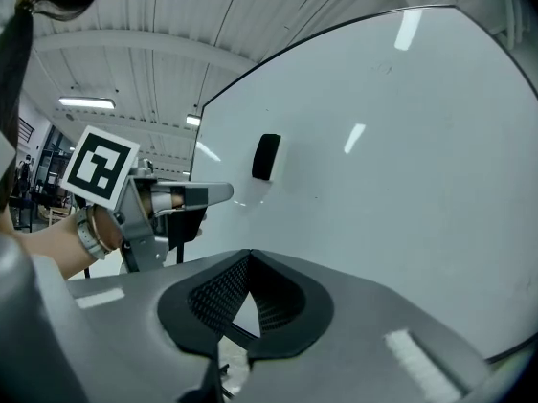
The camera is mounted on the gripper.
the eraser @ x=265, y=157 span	110mm
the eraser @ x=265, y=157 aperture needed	73mm
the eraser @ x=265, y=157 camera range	327mm
